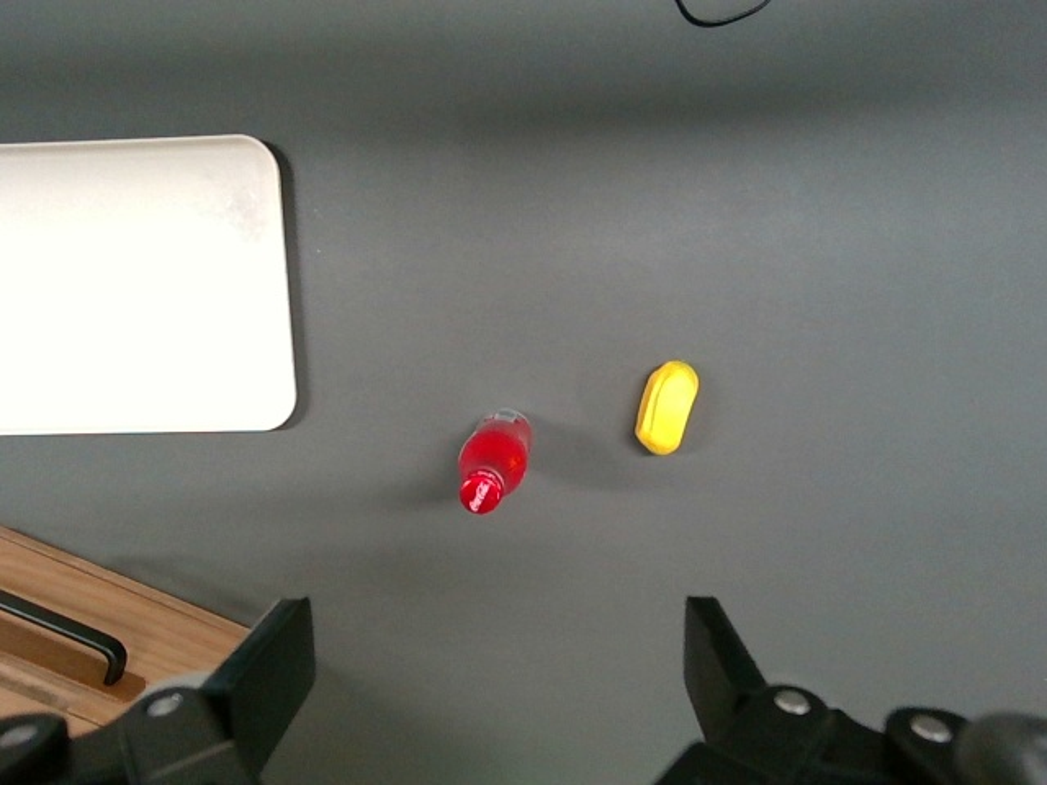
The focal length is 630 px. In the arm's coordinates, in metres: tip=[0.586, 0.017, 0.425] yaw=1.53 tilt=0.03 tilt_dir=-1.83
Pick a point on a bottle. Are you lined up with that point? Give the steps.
Bottle: at (498, 457)
Where the gripper would land: (538, 393)
Gap right in the picture ≈ -0.027 m
Gap up in the picture ≈ -0.032 m
Picture right, in the arm's axes = (cos(yaw), sin(yaw)) = (cos(1.53), sin(1.53)) = (0.041, 0.999)
Picture up, in the arm's axes = (-sin(yaw), cos(yaw)) = (-0.999, 0.041)
Move = gap right × picture right + gap up × picture up = -0.027 × (0.041, 0.999) + (-0.032) × (-0.999, 0.041) = (0.031, -0.028) m
New position = tip + move = (0.586, 0.017) + (0.031, -0.028) = (0.617, -0.011) m
Length of the move = √(0.031² + (-0.028)²) = 0.042 m
Lined up (within 0.02 m)? 0.042 ≥ 0.02, so no
